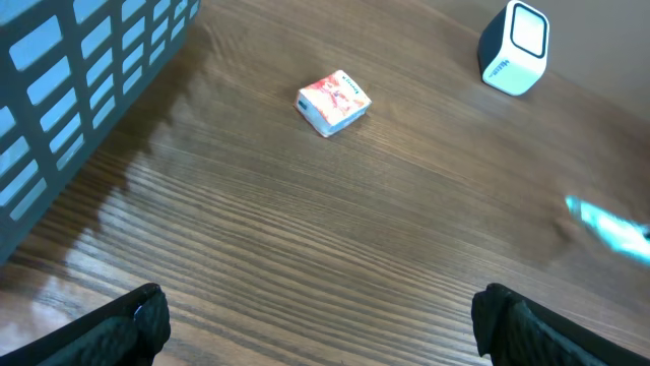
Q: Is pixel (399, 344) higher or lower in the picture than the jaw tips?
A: lower
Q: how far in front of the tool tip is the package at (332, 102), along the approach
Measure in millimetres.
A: 283
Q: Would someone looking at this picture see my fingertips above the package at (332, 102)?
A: no
